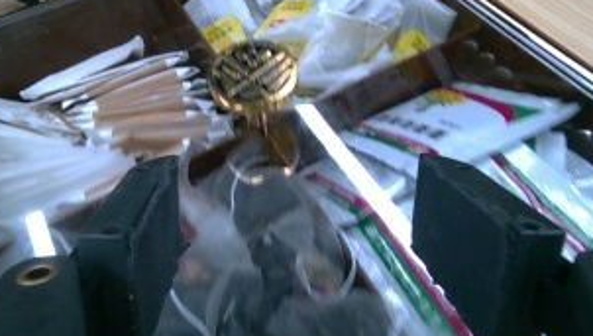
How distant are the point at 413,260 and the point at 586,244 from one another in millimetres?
57

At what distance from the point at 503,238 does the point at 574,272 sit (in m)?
0.01

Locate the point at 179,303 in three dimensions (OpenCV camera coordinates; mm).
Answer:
(-37, 43, 133)

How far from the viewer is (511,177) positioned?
0.539 feet

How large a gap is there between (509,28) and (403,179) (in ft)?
0.31

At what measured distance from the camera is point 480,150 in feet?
0.56

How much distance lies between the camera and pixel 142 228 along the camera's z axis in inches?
2.78

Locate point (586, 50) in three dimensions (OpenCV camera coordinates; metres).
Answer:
(0.179, -0.074, 0.277)

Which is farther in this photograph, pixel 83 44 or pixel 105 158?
pixel 83 44

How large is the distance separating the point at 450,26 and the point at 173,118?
150 mm

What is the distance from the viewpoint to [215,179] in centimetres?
16.2

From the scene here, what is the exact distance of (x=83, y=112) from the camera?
0.652ft

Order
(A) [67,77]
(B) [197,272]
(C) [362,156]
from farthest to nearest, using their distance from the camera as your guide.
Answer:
1. (A) [67,77]
2. (C) [362,156]
3. (B) [197,272]

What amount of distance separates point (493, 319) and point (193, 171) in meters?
0.12

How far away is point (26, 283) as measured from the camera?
2.36 inches

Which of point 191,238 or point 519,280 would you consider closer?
point 519,280

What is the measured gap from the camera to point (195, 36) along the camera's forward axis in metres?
0.22

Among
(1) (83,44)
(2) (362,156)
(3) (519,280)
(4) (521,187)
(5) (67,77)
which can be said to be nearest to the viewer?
(3) (519,280)

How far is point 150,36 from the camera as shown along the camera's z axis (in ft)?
0.83

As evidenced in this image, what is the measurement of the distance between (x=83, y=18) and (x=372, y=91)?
162 mm

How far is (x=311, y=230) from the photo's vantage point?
148 mm

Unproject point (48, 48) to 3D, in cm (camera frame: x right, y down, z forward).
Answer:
(-13.8, -6.7, 22.4)
